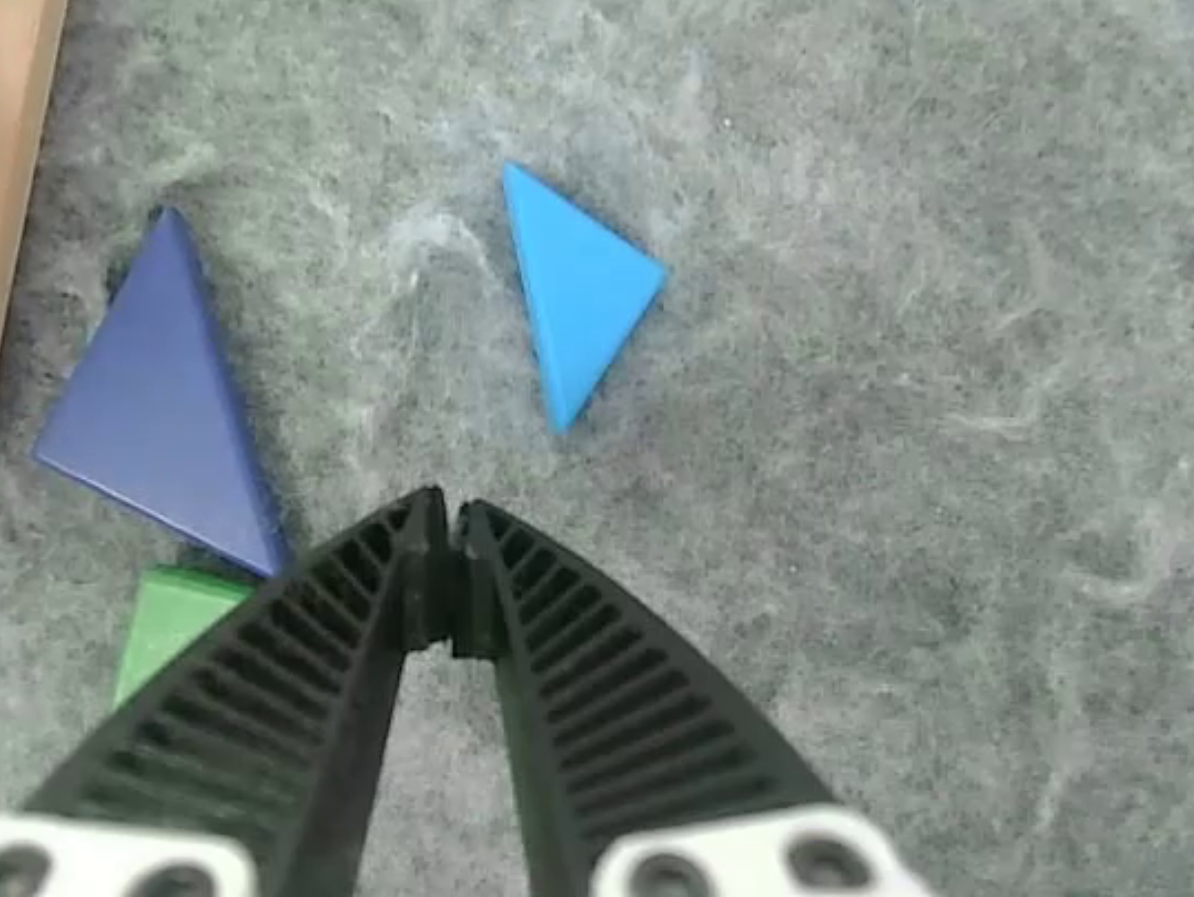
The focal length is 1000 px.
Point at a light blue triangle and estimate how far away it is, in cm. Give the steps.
Location: (589, 285)
Edge pixels: (528, 299), (663, 273)
Span in pixels = sqrt((663 - 528)^2 + (299 - 273)^2) = 137 px
Physical span: about 2.4 cm
Distance = focal length * physical span / span in pixels = 1000 * 2.4 / 137 = 17.5 cm
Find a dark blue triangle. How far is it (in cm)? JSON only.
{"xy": [145, 425], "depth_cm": 16.8}
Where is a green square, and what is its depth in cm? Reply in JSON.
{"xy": [180, 602], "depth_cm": 16.5}
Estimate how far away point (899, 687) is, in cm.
18.1
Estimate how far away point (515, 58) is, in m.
0.185
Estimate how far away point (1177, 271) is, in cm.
18.9
